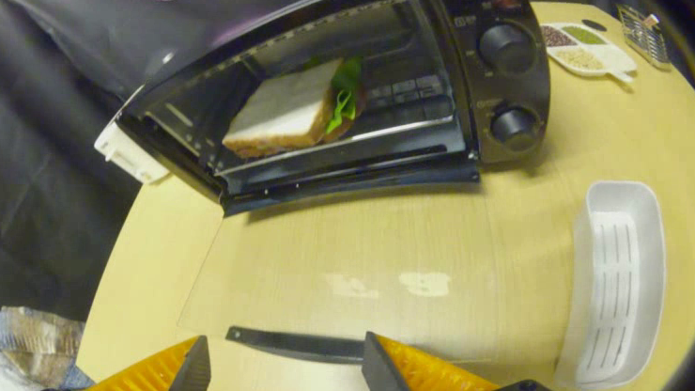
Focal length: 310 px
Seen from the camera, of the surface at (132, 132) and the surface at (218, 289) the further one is the surface at (218, 289).
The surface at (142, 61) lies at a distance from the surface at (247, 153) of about 26 inches.
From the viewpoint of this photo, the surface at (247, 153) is 10 inches away.
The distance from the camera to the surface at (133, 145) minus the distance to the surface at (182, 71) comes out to 10 inches.
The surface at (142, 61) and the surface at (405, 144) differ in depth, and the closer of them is the surface at (405, 144).
